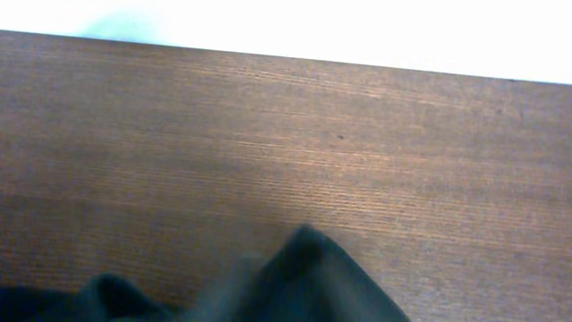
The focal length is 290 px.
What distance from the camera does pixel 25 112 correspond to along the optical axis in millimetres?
228

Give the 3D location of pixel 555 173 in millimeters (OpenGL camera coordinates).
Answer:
(205, -10, -217)

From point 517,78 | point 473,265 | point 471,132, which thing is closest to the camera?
point 473,265

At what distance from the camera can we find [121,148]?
219 millimetres

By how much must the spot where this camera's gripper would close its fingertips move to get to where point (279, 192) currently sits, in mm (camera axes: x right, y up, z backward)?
(-3, 12, -113)

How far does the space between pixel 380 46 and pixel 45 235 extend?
282 millimetres

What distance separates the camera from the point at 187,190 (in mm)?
207

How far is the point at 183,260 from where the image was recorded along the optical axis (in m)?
0.190

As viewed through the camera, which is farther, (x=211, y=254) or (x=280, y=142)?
(x=280, y=142)

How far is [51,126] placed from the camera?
0.735ft

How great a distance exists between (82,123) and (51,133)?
24 millimetres

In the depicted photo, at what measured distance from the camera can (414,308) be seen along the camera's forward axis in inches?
7.15

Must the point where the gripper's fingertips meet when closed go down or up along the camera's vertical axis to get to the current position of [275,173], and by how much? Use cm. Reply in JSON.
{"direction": "up", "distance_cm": 2.5}

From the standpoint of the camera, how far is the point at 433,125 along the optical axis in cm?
23.0

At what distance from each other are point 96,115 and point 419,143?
25.5 cm

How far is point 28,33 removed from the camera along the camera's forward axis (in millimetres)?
259

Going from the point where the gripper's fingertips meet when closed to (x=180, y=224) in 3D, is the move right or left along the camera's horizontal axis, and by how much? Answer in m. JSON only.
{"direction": "left", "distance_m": 0.070}

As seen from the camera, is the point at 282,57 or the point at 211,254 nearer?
the point at 211,254

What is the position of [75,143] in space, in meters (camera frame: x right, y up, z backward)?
(-0.159, 0.013, -0.219)

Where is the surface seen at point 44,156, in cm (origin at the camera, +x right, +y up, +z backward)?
(-17.9, 0.2, -21.5)

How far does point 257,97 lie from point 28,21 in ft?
0.697

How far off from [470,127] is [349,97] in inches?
3.88

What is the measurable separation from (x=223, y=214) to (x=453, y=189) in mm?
167

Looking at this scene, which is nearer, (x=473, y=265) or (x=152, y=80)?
(x=473, y=265)

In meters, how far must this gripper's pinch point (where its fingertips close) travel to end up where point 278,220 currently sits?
0.106

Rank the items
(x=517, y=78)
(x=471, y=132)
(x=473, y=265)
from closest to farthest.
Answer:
(x=473, y=265)
(x=471, y=132)
(x=517, y=78)

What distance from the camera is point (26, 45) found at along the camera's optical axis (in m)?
0.253
